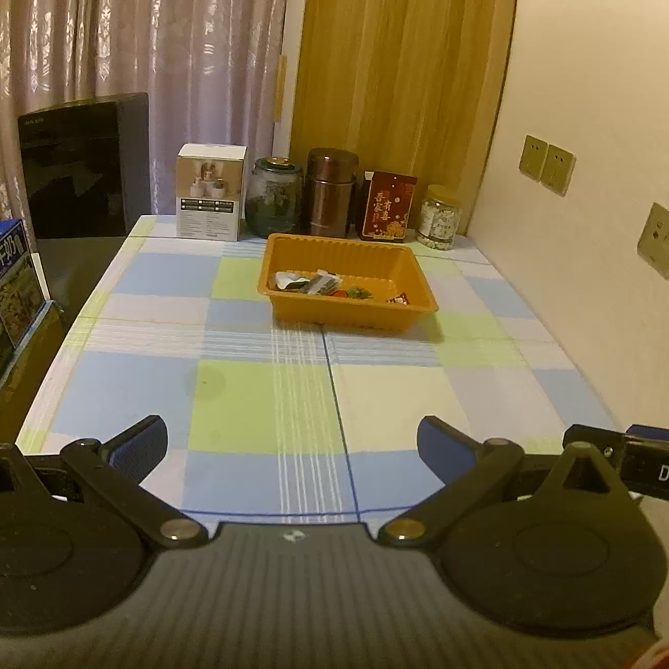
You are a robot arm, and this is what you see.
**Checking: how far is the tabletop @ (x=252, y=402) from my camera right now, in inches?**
Roughly 18 in.

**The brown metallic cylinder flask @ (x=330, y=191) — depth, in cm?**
Roughly 78 cm.

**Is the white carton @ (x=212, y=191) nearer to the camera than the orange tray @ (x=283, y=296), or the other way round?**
The orange tray.

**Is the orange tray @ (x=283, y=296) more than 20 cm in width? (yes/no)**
Yes.

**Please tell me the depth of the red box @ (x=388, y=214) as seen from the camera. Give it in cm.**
Roughly 82 cm.

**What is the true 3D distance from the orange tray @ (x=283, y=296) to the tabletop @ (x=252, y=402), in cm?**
Roughly 16 cm.

